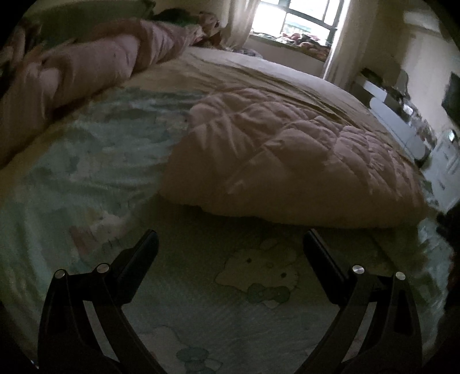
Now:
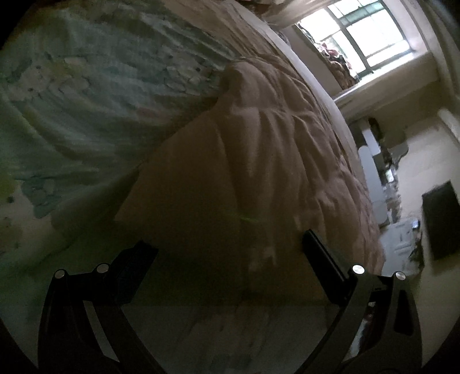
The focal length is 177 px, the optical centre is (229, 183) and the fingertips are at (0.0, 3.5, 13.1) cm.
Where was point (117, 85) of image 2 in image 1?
[142, 150]
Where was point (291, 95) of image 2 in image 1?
[234, 103]
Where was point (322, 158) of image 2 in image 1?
[262, 124]
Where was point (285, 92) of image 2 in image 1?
[229, 104]
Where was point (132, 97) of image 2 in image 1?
[154, 153]
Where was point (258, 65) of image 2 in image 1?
[205, 101]
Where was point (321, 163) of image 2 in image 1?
[263, 127]
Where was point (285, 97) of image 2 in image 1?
[230, 107]
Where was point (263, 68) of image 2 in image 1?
[208, 101]
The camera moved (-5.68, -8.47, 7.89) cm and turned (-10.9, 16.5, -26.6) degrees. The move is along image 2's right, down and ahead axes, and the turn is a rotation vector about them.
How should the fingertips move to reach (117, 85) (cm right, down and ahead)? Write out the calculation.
Same point in image 1: (142, 150)
Lens distortion: too large to triangulate
Depth ≈ 13.6 cm
Right of the camera ≈ -11.8 cm
Down from the camera ≈ -10.2 cm
Offset = (right, down, depth) - fingertips = (-11.8, -10.2, 13.6) - (0.0, 3.5, 13.1) = (-11.8, -13.7, 0.5) cm
If I closed now, would that point be between the fingertips? no
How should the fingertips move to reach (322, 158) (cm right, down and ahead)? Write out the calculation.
Same point in image 1: (262, 124)
Lens distortion: too large to triangulate
Depth ≈ 13.9 cm
Right of the camera ≈ 8.1 cm
Down from the camera ≈ -2.2 cm
Offset = (right, down, depth) - fingertips = (8.1, -2.2, 13.9) - (0.0, 3.5, 13.1) = (8.1, -5.7, 0.8) cm
If I closed now, would that point be between the fingertips? no
